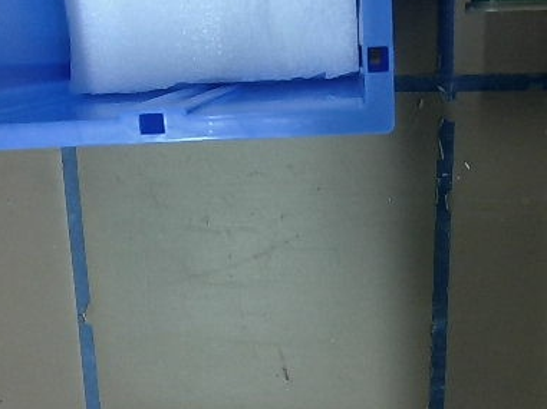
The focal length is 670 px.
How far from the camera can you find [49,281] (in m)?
0.459

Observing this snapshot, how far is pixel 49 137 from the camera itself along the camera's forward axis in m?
0.288

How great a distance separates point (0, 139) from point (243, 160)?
164 millimetres

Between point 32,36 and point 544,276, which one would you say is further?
point 544,276

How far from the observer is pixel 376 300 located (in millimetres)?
435

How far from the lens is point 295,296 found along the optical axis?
0.441 m

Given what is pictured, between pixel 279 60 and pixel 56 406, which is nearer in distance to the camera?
pixel 279 60

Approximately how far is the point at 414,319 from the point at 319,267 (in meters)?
0.071

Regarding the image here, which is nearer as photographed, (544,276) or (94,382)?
(544,276)

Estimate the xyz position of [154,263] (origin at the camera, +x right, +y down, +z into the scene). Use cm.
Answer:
(-7.9, 3.9, 44.7)

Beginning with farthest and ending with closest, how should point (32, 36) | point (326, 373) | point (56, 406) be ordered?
point (56, 406)
point (326, 373)
point (32, 36)

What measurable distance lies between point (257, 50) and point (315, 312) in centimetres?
17.5

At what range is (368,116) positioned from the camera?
10.62 inches

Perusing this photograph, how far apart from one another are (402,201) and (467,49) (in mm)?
99

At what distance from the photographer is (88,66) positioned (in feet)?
1.275

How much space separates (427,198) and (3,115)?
0.807 feet

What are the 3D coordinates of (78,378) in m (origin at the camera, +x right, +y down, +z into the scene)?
(-0.137, 0.123, 0.474)

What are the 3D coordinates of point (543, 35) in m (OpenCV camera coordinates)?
(0.157, -0.099, 0.384)

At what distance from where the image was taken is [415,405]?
448mm

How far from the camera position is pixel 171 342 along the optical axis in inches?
18.07

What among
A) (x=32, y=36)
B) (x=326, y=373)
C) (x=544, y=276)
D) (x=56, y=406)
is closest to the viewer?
(x=32, y=36)

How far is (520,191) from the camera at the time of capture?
40.7 centimetres

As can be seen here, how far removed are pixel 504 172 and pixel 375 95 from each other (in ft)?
0.566
